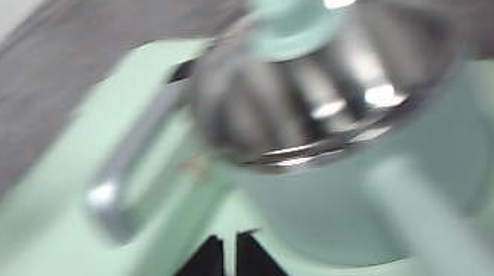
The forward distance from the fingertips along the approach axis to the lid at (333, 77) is 22.2 centimeters.
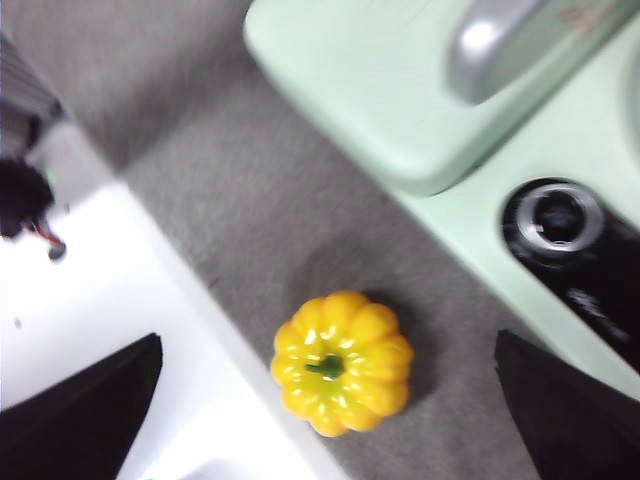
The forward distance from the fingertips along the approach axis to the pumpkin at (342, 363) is 10.4 centimeters.
